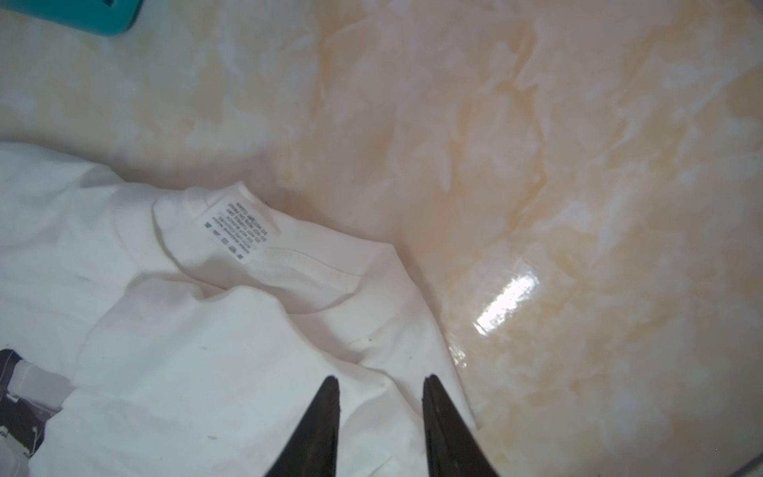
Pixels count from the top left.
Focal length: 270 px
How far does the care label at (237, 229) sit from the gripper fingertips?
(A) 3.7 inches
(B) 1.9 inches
A
